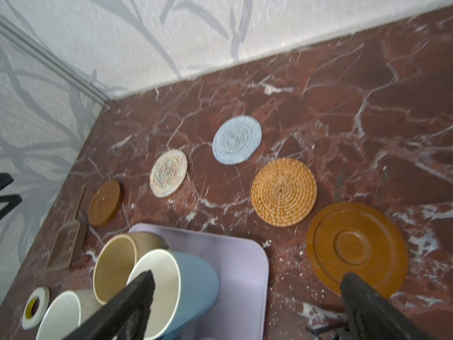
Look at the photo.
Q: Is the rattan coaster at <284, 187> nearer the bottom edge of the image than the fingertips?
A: Nope
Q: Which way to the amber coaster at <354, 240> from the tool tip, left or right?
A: right
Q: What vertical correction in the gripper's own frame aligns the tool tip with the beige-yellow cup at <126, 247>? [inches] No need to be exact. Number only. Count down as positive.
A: 6
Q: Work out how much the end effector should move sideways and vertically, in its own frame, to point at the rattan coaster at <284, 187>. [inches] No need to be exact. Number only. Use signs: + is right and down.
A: [3, 3]
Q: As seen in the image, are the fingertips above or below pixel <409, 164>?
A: Below
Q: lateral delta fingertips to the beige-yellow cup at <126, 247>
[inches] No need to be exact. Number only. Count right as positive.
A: -7
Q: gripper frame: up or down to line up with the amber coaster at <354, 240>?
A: down
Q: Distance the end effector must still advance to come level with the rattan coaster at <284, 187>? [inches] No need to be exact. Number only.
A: 8
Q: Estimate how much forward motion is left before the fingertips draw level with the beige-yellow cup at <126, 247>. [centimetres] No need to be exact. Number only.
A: 16
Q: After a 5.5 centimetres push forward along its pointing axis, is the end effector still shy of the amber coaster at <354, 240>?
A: Yep
